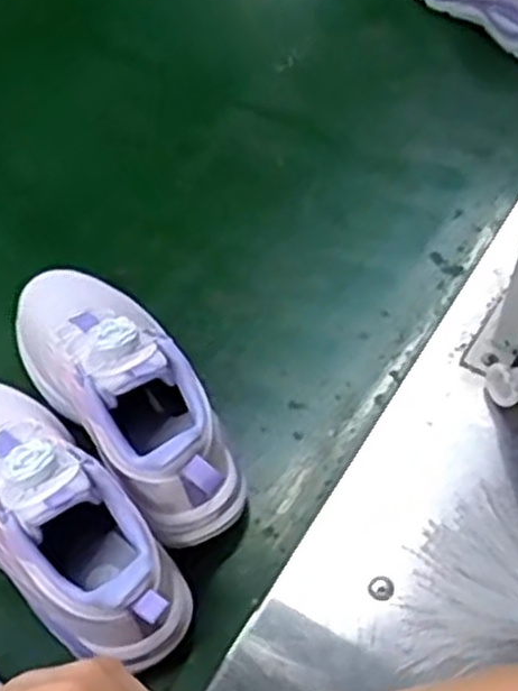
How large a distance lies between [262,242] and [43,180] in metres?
0.197

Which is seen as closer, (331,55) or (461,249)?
(461,249)

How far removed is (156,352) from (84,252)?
208 millimetres

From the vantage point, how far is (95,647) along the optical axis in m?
0.468

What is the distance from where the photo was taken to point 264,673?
0.456 m

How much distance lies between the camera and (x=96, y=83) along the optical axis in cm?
81.1

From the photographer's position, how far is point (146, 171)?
0.735 meters

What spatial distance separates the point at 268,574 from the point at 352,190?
351 mm

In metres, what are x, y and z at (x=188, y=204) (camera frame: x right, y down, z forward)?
(-0.055, -0.111, 0.708)

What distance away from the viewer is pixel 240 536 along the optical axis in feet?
1.771

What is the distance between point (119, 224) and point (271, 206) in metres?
0.122

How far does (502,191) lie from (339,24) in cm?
28.7

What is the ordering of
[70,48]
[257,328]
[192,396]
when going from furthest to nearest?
[70,48] → [257,328] → [192,396]

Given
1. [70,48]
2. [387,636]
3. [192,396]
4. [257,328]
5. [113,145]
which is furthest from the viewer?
[70,48]

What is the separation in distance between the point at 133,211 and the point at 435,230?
0.789 feet

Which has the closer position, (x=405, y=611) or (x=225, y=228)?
(x=405, y=611)

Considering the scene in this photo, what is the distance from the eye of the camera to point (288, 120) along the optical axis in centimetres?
79.8

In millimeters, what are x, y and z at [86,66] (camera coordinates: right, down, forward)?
(-154, -250, 826)

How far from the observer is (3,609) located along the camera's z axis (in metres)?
0.523

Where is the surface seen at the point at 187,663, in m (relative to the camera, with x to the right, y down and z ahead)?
(-0.042, 0.186, 0.491)

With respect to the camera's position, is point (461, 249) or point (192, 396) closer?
point (192, 396)

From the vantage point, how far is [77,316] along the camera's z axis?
0.560 m

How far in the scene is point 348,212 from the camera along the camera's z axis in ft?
2.342
